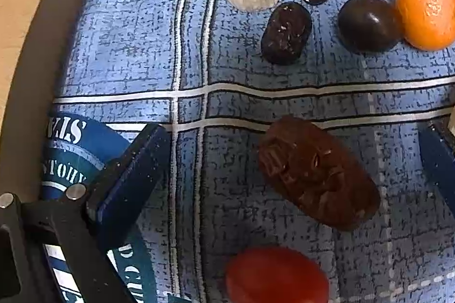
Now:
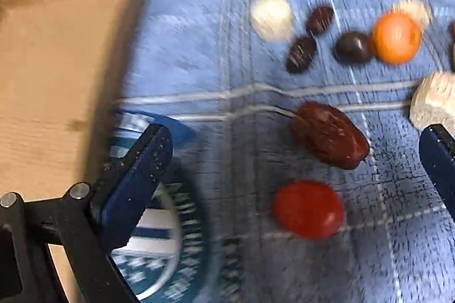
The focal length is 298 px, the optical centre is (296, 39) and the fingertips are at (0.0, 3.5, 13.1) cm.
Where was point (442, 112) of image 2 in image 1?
out of view
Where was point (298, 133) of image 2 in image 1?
[267, 170]
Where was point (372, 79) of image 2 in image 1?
[394, 72]
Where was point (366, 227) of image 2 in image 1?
[363, 300]
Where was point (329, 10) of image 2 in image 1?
out of view
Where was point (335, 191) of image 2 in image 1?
[322, 253]
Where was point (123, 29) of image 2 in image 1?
[64, 3]
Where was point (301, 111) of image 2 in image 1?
[273, 135]
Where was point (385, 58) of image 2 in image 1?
[414, 40]
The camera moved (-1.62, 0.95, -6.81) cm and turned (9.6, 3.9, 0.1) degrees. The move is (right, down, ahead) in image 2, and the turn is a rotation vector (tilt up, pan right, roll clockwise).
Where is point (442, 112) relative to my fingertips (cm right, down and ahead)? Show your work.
Match in image 1: out of view, so can't triangulate
Estimated depth ≈ 14.9 cm
Right of the camera ≈ 8.2 cm
Down from the camera ≈ 4.1 cm
Offset = (right, down, depth) - fingertips = (8.2, 4.1, 14.9) - (0.0, 3.5, 13.1) = (8.2, 0.6, 1.8) cm
Is that point where the fingertips would close? no
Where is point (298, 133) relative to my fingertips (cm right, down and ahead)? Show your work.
Match in image 1: (267, 170)
Lens distortion: large, but it has little effect on this depth
Corrected for the turn = (267, 170) rotated by (-9.6, -3.9, -0.1) degrees = (243, 237)
Parallax in y = 237 - 133 = 104 px
Pixels from centre = 237 - 39 = 198 px
Depth = (focal length × move down - pixels from centre × move ahead) / parallax = (298 × 0.95 - 198 × (-6.81)) / 104 = (283.1 - (-1348.38)) / 104 = 1631.48 / 104 = 15.7 cm
Right of the camera = (x - centre x) × depth / focal length = (298 - 296) × 15.7 / 298 = 0.1 cm
Down from the camera = (y - centre y) × depth / focal length = (133 - 39) × 15.7 / 298 = 5.0 cm
Offset = (right, down, depth) - fingertips = (0.1, 5.0, 15.7) - (0.0, 3.5, 13.1) = (0.1, 1.5, 2.6) cm
Is that point where the fingertips would close? no
